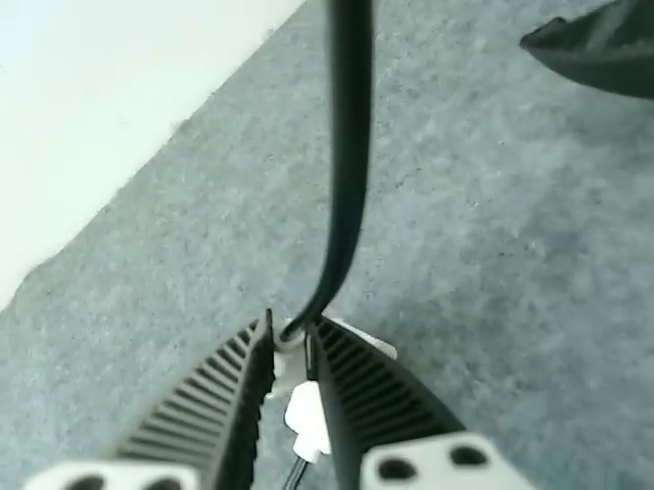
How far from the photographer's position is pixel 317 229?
27.6 cm

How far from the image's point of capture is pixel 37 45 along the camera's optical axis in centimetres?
37.5

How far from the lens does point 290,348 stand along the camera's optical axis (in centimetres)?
13.6

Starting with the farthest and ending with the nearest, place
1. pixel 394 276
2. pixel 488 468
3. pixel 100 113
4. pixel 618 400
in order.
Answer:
pixel 100 113 > pixel 394 276 > pixel 618 400 > pixel 488 468

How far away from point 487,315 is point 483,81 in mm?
137

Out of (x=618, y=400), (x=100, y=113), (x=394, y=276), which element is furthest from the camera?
(x=100, y=113)

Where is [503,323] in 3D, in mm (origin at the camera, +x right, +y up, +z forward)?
(73, -31, 188)

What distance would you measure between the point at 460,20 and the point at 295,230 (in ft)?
0.552

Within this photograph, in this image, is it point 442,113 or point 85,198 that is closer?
point 442,113

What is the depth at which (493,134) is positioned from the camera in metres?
0.235

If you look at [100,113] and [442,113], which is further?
[100,113]

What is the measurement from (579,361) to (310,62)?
0.290 meters

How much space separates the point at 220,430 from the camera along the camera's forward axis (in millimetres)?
85

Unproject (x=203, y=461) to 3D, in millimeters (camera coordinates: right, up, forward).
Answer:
(-20, -36, 78)

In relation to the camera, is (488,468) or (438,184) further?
(438,184)

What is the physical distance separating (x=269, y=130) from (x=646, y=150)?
0.237m

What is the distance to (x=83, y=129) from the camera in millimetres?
431

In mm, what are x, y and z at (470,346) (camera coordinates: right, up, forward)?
(60, -41, 190)

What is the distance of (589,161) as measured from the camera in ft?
0.669

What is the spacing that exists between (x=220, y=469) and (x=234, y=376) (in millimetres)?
27

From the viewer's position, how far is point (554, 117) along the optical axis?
223 mm

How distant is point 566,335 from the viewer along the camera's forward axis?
0.576 feet

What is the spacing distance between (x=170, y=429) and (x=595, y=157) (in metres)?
0.202
